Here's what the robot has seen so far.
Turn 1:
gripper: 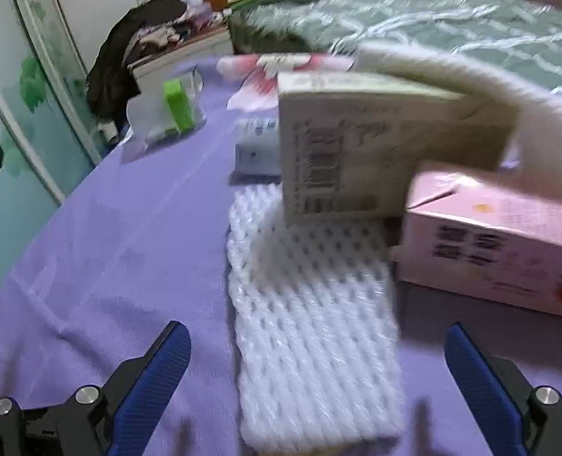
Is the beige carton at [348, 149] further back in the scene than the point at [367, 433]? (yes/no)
Yes.
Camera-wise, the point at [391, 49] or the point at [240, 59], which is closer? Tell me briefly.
The point at [391, 49] sits closer.
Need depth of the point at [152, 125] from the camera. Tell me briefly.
About 30.3 centimetres from the camera.
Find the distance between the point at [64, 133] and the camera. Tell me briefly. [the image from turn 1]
Roughly 121.9 centimetres from the viewpoint.
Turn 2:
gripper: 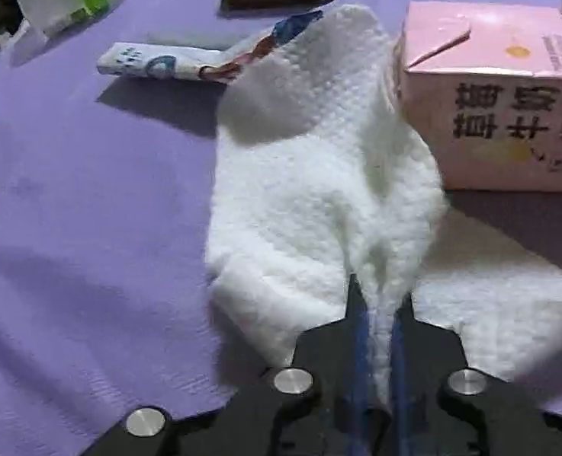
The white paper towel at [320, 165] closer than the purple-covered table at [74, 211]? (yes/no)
Yes.
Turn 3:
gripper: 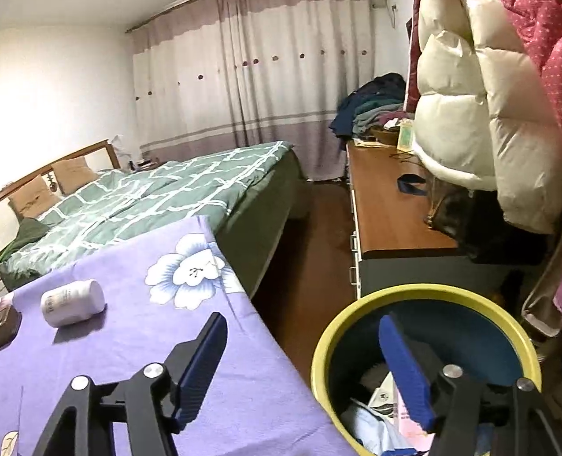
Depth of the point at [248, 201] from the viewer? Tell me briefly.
It's 119.7 centimetres away.
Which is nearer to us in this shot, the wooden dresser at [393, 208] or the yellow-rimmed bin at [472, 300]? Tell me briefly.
The yellow-rimmed bin is the nearer one.
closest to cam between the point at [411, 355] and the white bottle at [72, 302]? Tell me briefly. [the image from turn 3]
Going with the point at [411, 355].
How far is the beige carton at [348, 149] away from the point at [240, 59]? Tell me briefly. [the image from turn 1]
Roughly 28.8 centimetres in a straight line.
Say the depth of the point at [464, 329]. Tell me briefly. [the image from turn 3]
It's 26.2 centimetres away.
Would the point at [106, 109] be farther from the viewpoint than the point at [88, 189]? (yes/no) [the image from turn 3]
Yes.
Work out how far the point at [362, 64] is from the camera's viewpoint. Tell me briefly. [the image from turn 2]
It's 15.6 centimetres away.
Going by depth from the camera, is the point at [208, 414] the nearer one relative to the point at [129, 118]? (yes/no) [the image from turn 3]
Yes.
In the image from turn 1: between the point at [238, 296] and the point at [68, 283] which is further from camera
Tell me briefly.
The point at [68, 283] is the farther one.
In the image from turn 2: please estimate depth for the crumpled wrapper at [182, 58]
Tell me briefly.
Around 19.0 centimetres.
